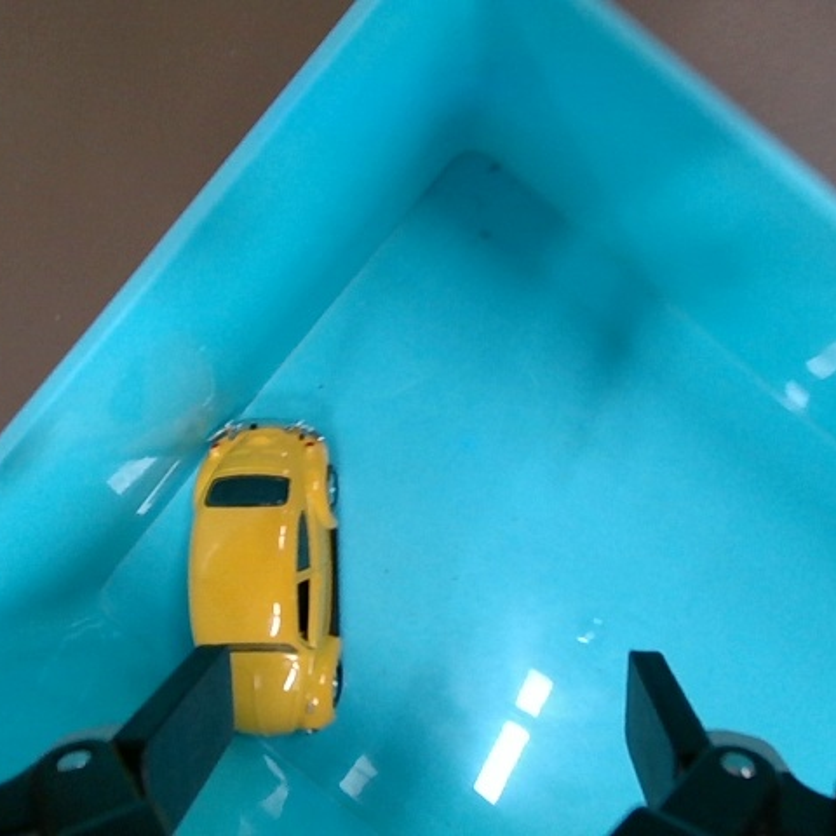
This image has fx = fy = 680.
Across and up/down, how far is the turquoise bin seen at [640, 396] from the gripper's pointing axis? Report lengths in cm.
7.0 cm right, 5.9 cm up.
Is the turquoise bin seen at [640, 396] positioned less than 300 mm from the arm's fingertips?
Yes.
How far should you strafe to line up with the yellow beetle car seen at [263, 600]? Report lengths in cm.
6.0 cm left.
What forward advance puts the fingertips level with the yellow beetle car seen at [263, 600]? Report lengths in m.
About 0.058 m.
